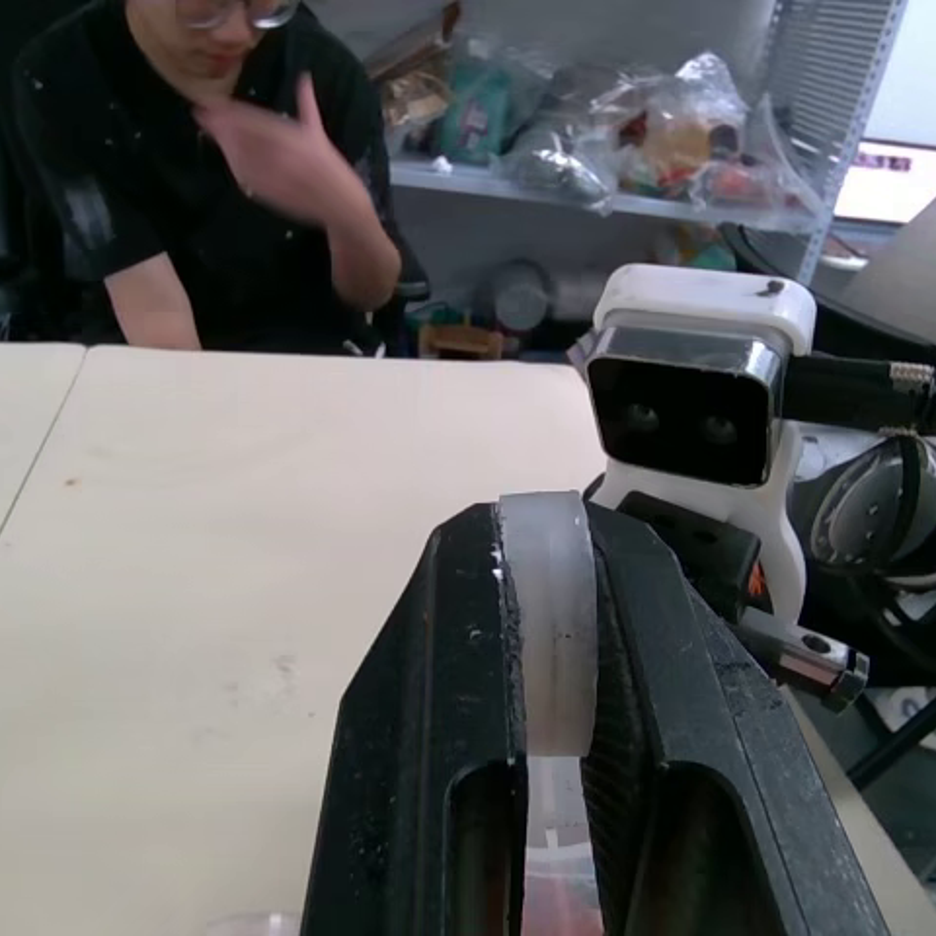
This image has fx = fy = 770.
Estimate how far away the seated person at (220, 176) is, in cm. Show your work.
True size ≈ 37.7 cm
Opposite edges: (39, 176), (389, 176)
Size in pixels = 389 - 39 = 350 px
Distance from the camera = focal length · true size / size in pixels = 770 · 37.7 / 350 = 82.9 cm
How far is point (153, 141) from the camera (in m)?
0.82
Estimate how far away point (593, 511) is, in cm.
8.9
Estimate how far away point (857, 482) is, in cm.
26.8
